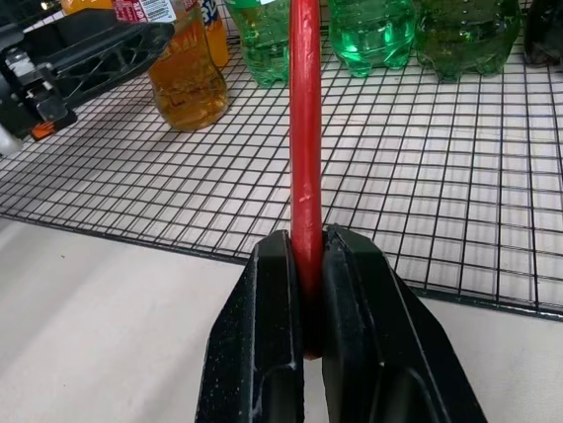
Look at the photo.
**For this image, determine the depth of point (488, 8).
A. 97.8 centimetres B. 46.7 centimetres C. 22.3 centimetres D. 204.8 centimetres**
C

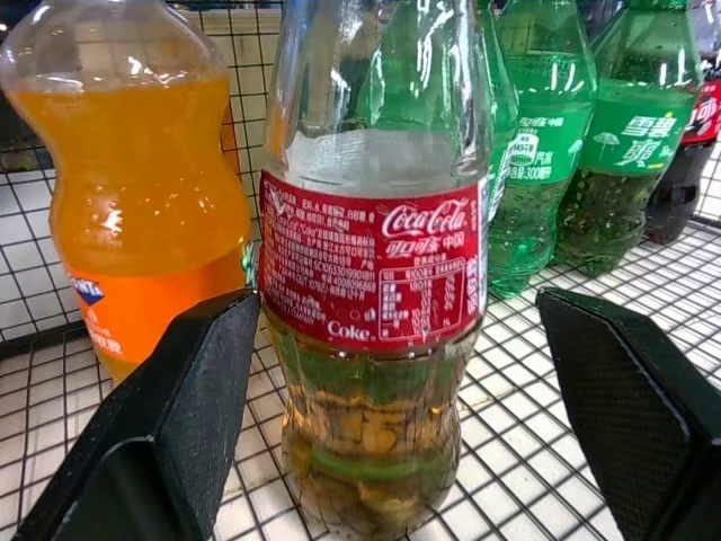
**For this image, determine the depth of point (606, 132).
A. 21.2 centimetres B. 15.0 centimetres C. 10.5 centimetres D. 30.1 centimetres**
A

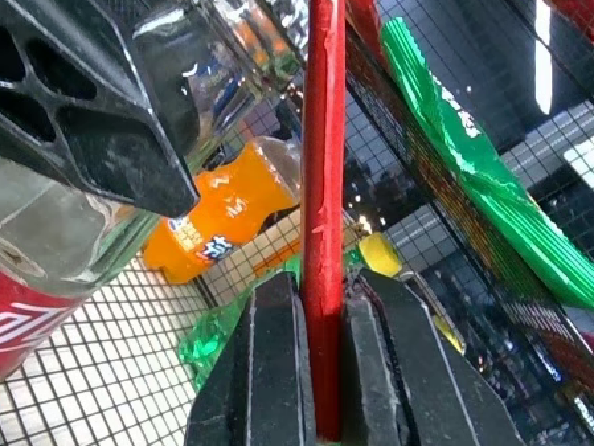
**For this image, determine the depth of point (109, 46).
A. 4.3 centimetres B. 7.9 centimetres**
B

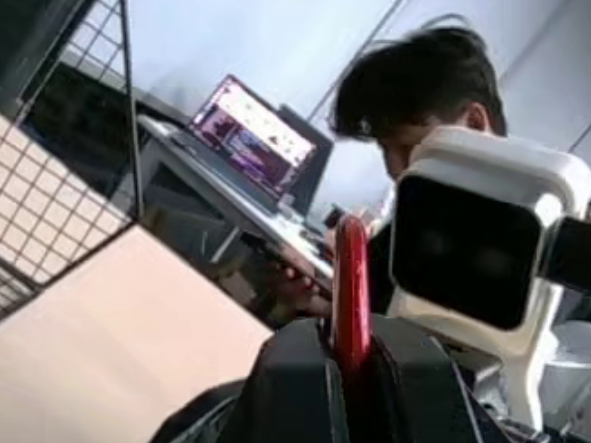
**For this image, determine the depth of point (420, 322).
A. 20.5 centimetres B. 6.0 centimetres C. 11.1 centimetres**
A

